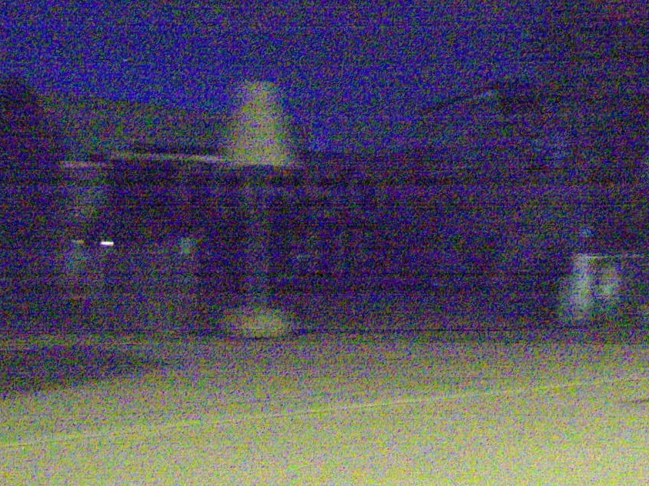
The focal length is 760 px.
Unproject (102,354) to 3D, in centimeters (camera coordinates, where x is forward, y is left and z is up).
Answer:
(1177, 353, -169)

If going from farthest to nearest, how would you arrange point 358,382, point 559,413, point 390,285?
1. point 390,285
2. point 358,382
3. point 559,413

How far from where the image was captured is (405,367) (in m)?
10.5

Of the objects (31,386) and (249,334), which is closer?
(31,386)

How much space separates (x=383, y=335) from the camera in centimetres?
1539

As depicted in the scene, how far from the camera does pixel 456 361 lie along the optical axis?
36.9 feet

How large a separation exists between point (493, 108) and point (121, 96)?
135ft

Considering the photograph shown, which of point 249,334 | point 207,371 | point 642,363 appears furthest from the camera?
point 249,334

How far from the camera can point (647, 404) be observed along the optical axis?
8.27 metres

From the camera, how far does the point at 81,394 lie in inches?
321

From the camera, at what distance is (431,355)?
1203 centimetres

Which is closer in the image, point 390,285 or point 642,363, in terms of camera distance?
point 642,363

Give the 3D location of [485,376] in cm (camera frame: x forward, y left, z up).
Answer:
(986, -206, -166)

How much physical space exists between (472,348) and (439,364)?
91.9 inches

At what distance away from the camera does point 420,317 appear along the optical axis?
70.0 ft

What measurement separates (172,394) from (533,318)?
1474 cm

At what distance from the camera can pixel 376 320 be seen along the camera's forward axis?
20.5 m

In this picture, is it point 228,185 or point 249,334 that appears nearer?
point 249,334

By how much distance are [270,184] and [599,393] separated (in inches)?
1456

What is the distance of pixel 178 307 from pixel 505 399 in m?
10.1

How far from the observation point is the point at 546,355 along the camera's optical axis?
40.3 ft

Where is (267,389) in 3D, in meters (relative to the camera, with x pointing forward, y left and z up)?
(8.62, 0.66, -1.62)

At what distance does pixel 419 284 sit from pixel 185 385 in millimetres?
35112
